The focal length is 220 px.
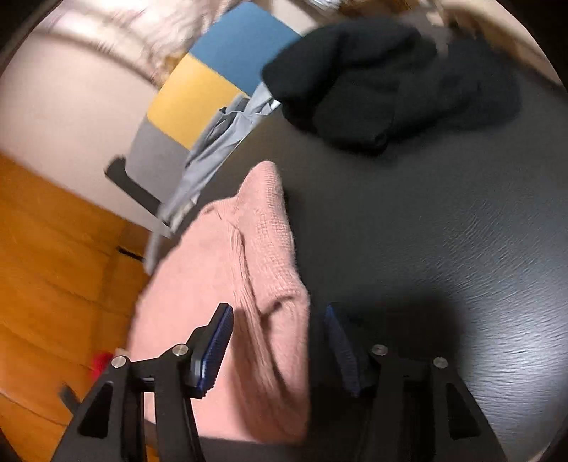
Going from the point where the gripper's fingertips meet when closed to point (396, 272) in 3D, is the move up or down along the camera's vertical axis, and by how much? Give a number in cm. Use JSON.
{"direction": "up", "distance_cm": 2.4}

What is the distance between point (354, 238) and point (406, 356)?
75 millimetres

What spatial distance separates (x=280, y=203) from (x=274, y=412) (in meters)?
0.142

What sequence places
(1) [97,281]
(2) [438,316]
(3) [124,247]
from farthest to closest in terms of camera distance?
(3) [124,247] → (1) [97,281] → (2) [438,316]

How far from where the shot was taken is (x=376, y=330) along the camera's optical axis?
0.096 metres

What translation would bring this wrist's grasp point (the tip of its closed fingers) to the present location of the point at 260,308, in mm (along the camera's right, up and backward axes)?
(-13, -1, 0)

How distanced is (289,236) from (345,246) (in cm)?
4.2

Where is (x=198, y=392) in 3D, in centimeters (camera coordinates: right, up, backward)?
(-2.8, -5.1, -6.1)

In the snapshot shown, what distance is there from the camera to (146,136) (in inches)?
33.70

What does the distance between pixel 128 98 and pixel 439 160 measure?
4.759ft

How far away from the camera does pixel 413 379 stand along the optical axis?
5.3cm

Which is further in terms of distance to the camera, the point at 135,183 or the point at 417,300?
the point at 135,183

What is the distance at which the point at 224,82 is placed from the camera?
71.1 cm

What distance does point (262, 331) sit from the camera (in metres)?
0.123

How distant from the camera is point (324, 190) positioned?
0.538ft

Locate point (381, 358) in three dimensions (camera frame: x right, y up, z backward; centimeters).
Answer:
(3.6, -3.9, -6.4)

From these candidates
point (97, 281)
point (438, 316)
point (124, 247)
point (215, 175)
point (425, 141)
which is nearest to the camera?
point (438, 316)

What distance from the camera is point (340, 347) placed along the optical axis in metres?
0.082

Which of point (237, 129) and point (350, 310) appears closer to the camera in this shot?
point (350, 310)

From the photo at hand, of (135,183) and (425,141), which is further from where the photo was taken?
(135,183)

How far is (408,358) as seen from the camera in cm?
7.8

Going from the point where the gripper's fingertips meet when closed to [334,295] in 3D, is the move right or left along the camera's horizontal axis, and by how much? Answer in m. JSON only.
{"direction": "right", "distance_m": 0.031}

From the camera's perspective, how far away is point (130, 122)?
0.923 metres

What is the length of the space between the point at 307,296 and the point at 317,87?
0.175 m

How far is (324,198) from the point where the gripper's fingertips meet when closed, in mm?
87

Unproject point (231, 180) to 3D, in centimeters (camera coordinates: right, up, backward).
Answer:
(-7.7, 10.9, -33.8)

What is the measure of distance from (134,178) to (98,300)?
0.760m
